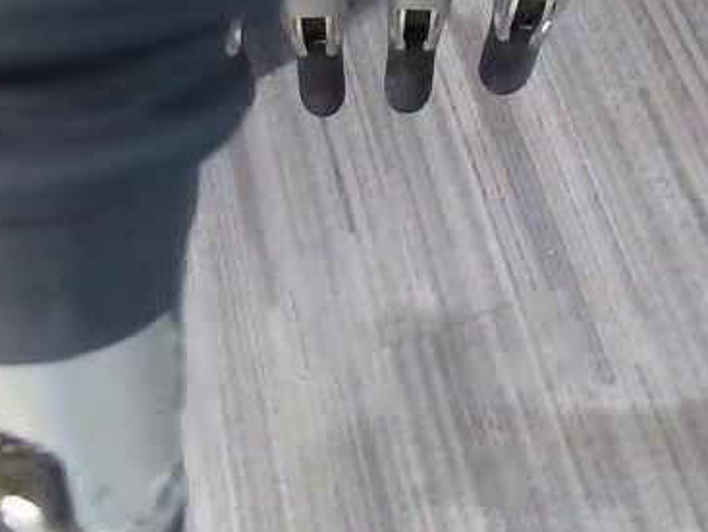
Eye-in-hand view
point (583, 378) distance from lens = 58.0 centimeters
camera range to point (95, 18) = 3.7 centimeters
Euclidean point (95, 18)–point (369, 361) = 65.6 centimeters
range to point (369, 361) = 67.9 centimeters
